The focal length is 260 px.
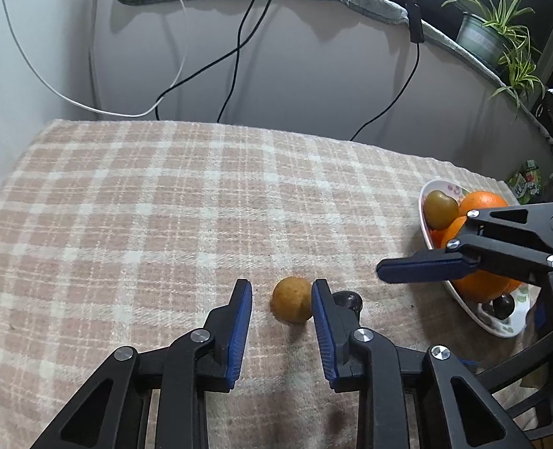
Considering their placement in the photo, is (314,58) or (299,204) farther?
(314,58)

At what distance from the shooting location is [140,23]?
0.24 meters

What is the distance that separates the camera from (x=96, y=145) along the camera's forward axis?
0.19 metres

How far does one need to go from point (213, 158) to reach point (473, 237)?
7.95 inches

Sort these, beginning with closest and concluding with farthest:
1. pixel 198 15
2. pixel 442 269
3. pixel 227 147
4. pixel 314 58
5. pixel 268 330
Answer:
1. pixel 442 269
2. pixel 268 330
3. pixel 227 147
4. pixel 198 15
5. pixel 314 58

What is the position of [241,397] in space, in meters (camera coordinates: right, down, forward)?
(-0.019, 0.089, 0.110)

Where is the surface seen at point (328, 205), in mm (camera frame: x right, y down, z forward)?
(43, -16, 213)

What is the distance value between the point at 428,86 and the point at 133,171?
1.655 feet

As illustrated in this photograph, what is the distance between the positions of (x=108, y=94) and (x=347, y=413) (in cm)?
49.7

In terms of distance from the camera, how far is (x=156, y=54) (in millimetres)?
291

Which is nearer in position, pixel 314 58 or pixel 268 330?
pixel 268 330

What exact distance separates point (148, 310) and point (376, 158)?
11.00 inches

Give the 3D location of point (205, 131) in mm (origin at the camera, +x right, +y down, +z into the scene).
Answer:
(-68, -89, 231)

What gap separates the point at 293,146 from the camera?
0.25 m

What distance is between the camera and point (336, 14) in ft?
0.91

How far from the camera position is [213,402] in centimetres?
10.4

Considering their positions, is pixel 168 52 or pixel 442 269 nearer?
pixel 442 269

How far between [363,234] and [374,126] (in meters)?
0.35

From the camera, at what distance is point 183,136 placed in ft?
0.72

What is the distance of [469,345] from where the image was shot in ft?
0.50

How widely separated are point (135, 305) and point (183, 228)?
62mm

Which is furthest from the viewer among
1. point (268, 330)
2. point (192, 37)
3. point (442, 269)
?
point (192, 37)

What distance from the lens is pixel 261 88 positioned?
1.223ft
